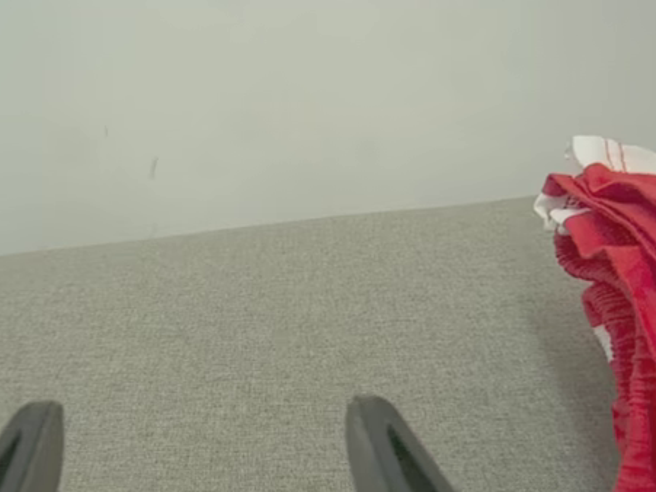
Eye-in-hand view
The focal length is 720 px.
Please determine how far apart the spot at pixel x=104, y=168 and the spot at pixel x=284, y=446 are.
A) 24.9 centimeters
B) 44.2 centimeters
B

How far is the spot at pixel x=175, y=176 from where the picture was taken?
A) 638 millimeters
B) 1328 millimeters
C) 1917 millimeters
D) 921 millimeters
A

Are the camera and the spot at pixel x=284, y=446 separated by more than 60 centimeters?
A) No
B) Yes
A

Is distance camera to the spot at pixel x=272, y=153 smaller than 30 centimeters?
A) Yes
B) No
B

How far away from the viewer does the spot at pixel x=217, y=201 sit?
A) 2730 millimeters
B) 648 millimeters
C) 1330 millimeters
B

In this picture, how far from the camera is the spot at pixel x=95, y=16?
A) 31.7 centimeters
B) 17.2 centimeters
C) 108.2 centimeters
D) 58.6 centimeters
D

